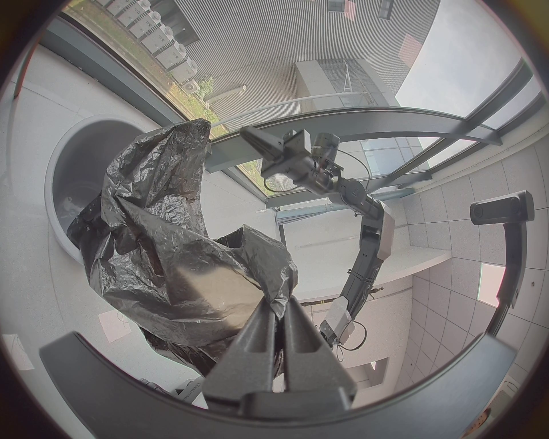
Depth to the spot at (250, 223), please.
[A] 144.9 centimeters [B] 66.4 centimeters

A

